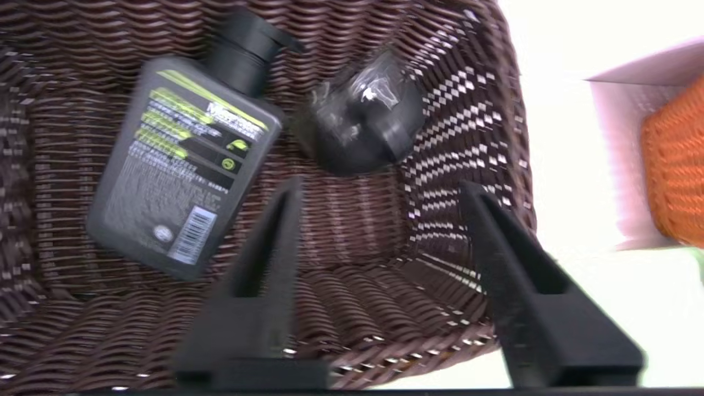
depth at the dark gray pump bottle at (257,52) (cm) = 18.0
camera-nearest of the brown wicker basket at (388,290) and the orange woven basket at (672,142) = brown wicker basket
